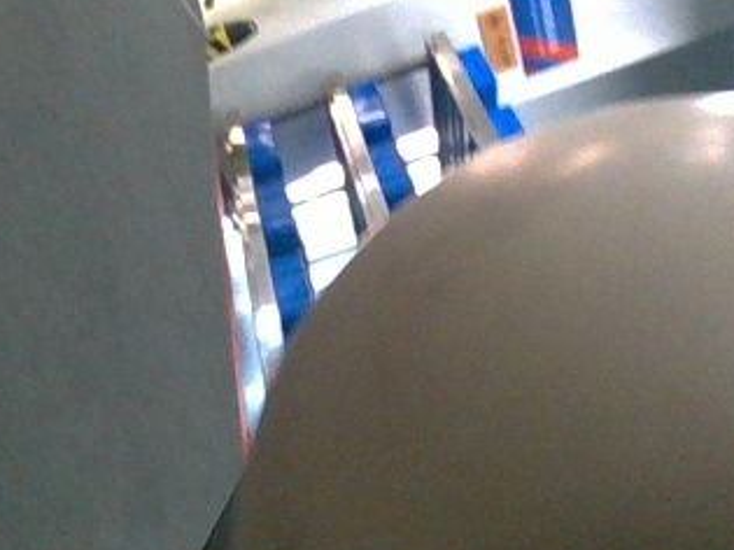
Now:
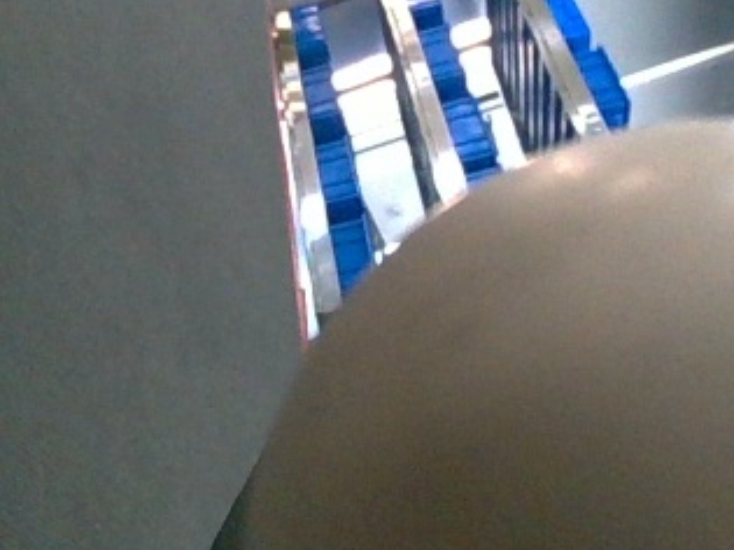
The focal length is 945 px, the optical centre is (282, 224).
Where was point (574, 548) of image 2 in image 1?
on the gripper
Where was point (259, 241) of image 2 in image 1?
[206, 392]
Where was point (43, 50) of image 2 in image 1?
[2, 247]
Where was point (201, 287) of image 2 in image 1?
[148, 450]
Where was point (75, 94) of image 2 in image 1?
[31, 283]
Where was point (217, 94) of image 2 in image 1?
[166, 252]
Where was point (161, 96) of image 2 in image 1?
[112, 266]
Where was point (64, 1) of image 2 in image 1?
[21, 194]
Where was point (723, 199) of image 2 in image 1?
on the gripper
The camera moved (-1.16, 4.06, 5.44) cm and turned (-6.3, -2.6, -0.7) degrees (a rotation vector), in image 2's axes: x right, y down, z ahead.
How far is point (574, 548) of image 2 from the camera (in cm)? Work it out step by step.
Same point in image 1: it moves with the camera, so can't triangulate
Depth by eye ≈ 7.2 cm
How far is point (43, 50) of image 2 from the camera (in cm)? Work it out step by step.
Same point in image 1: (2, 247)
Lens distortion: small
Without the rotation = (2, 247) rotated by (6.3, 2.6, 0.7) degrees = (48, 140)
Disparity in y = 140 - 50 = 90 px
Pixels from centre = 140 - 224 = -84 px
Depth = (focal length * move down - pixels from centre * move ahead) / disparity = (945 * 4.06 - (-84) * 5.44) / 90 = (3836.7 - (-456.96)) / 90 = 4293.66 / 90 = 47.7 cm
